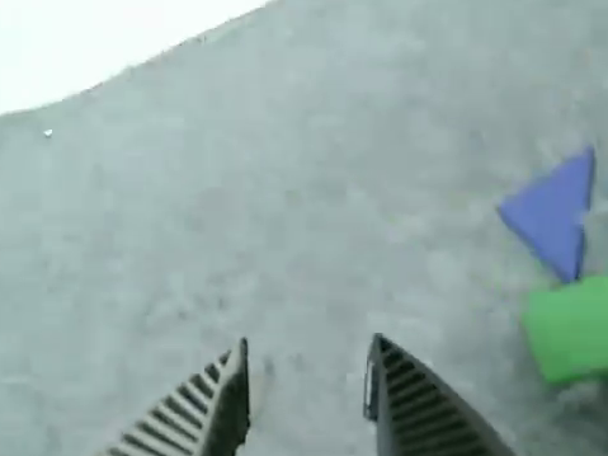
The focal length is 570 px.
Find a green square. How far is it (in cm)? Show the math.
Position in the image: (583, 327)
Edge pixels: (573, 284), (599, 374)
Span in the image = √((599 − 573)² + (374 − 284)²) = 94 px
Physical span ≈ 3.5 cm
Distance = focal length × physical span ÷ span in the image = 570 × 3.5 ÷ 94 = 21.2 cm
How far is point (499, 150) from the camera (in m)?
0.273
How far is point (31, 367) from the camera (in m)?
0.341
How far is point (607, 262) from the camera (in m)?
0.227
